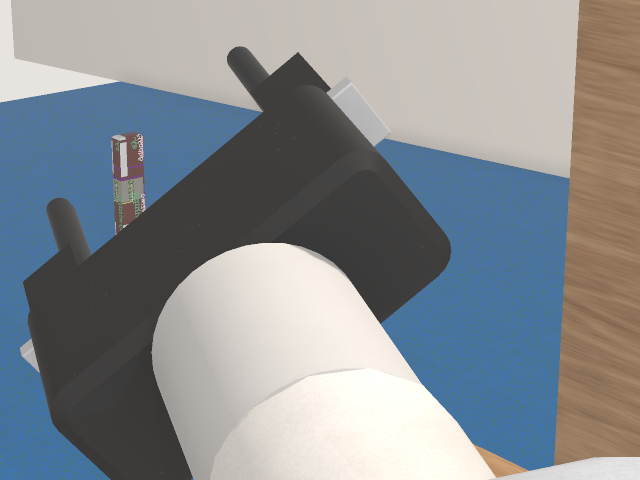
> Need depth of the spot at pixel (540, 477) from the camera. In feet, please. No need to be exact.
It's about 1 ft away.
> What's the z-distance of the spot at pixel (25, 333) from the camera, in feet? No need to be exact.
About 10 ft.
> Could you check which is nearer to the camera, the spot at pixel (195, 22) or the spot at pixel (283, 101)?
The spot at pixel (283, 101), by the look of it.
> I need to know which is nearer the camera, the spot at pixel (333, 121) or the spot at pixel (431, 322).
The spot at pixel (333, 121) is the nearer one.
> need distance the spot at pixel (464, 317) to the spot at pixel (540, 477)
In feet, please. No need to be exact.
9 ft
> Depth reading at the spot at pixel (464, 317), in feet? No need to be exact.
About 10 ft from the camera.
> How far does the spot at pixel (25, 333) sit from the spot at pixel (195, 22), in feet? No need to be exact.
Around 6 ft, point to point.
